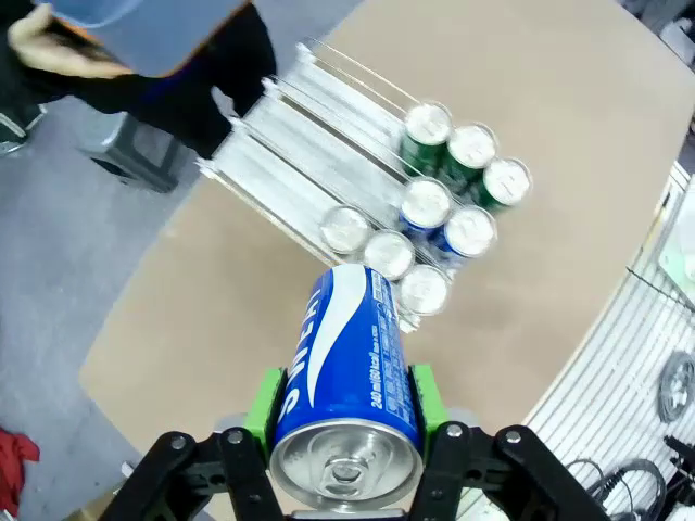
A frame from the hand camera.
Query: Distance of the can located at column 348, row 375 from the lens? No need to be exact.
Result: 12 cm.
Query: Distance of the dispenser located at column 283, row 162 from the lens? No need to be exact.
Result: 54 cm.
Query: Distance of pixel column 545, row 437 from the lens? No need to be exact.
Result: 61 cm.
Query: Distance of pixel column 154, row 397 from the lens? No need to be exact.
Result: 54 cm.
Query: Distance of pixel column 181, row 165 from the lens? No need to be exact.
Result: 150 cm.
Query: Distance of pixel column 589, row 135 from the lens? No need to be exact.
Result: 51 cm.
